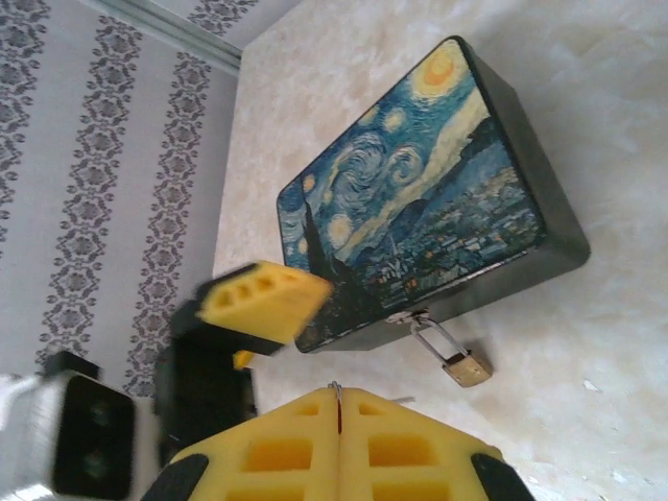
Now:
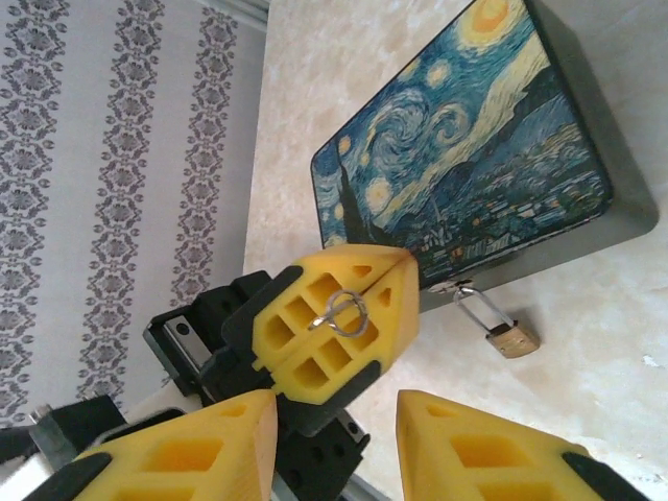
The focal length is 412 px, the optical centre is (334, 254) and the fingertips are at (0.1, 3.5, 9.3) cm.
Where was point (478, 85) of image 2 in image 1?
[429, 131]
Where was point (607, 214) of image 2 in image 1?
[542, 247]
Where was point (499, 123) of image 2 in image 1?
[448, 165]
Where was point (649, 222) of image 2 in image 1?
[582, 256]
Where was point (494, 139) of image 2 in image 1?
[444, 179]
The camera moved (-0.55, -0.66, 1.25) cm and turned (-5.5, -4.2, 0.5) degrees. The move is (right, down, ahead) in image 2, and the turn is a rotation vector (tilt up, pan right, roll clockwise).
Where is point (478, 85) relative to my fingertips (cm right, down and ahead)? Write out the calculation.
In image 1: (429, 131)
Lens distortion: small
Without the rotation = (429, 131) rotated by (5.5, 4.2, -0.5) degrees = (464, 82)
Parallax in x = 464 - 478 = -14 px
Pixels from centre = 464 - 334 = 130 px
Depth = (focal length × move right - pixels from centre × move ahead) / parallax = (412 × (-0.55) - 130 × 1.25) / (-14) = (-226.6 - 162.5) / (-14) = -389.1 / (-14) = 27.8 cm
Right of the camera ≈ 9.8 cm
Down from the camera ≈ -11.6 cm
Offset = (right, down, depth) - fingertips = (9.8, -11.6, 27.8) - (0.1, 3.5, 9.3) = (9.7, -15.1, 18.5) cm
Between the fingers? no
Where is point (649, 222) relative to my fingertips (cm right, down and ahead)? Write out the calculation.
In image 1: (582, 256)
Lens distortion: small
Without the rotation = (582, 256) rotated by (5.5, 4.2, -0.5) degrees = (626, 213)
Parallax in x = 626 - 649 = -23 px
Pixels from centre = 626 - 334 = 292 px
Depth = (focal length × move right - pixels from centre × move ahead) / parallax = (412 × (-0.55) - 292 × 1.25) / (-23) = (-226.6 - 365) / (-23) = -591.6 / (-23) = 25.7 cm
Right of the camera ≈ 20.0 cm
Down from the camera ≈ -2.0 cm
Offset = (right, down, depth) - fingertips = (20.0, -2.0, 25.7) - (0.1, 3.5, 9.3) = (19.9, -5.5, 16.4) cm
Between the fingers? no
